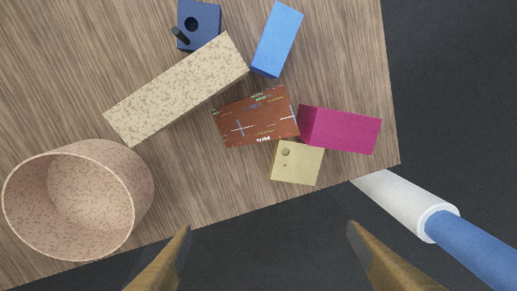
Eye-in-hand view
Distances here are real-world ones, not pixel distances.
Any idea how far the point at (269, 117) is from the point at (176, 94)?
Approx. 12.5 cm
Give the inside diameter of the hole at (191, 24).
Approx. 1.8 cm
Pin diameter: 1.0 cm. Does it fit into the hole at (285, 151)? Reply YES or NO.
YES
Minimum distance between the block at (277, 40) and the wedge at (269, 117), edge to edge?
Approx. 1.0 cm
